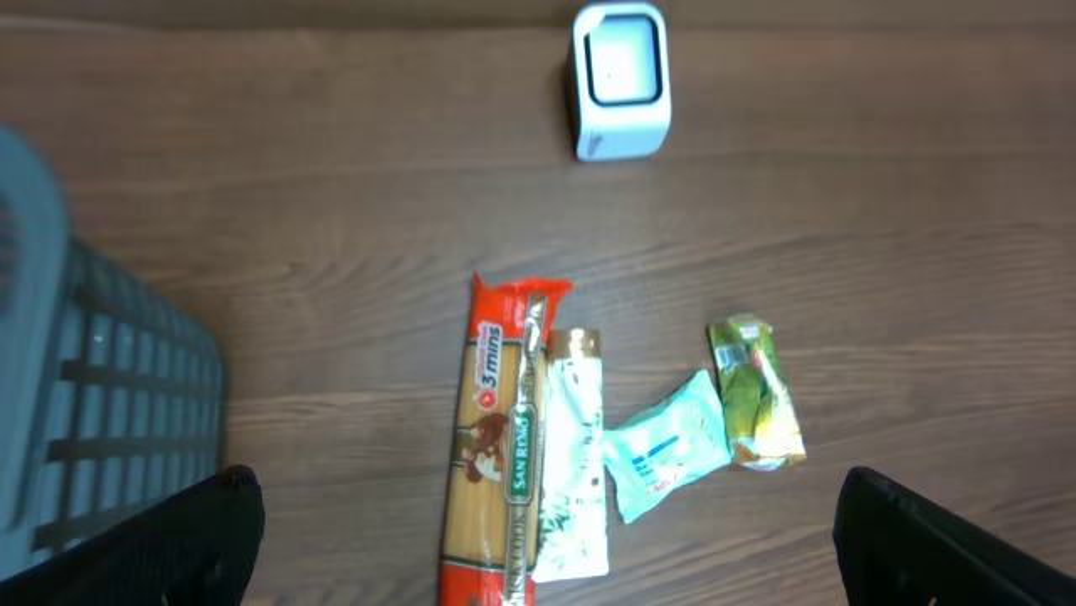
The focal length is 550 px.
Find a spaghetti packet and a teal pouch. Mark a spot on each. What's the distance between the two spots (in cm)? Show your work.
Spaghetti packet: at (495, 478), depth ≈ 44.4 cm
Teal pouch: at (666, 446), depth ≈ 48.2 cm
Gap across the image ≈ 14.9 cm
Depth gap = 48.2 - 44.4 = 3.8 cm
Straight-line distance = √(gap across the image² + depth gap²) = √(14.9² + 3.8²) = 15.4 cm
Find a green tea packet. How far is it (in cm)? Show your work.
Position in the image: (760, 413)
Edge pixels: (734, 317), (772, 468)
Size in pixels = √((772 - 734)² + (468 - 317)²) = 156 px
Actual size ≈ 13.4 cm
Distance from the camera = focal length × actual size / size in pixels = 550 × 13.4 / 156 = 47.2 cm
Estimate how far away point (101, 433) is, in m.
0.28
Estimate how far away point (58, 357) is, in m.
0.24
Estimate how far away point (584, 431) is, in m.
0.46
